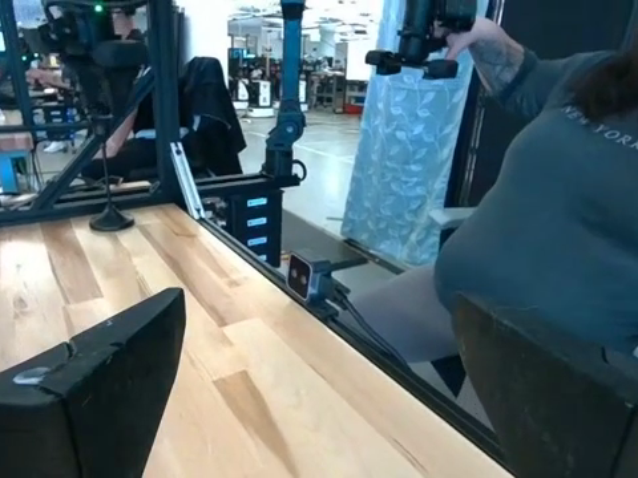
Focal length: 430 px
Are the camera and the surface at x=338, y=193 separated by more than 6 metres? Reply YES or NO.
NO
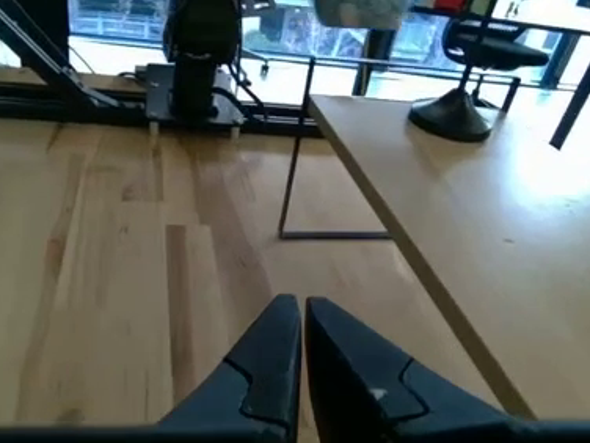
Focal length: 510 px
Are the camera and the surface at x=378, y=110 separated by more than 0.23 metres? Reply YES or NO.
YES
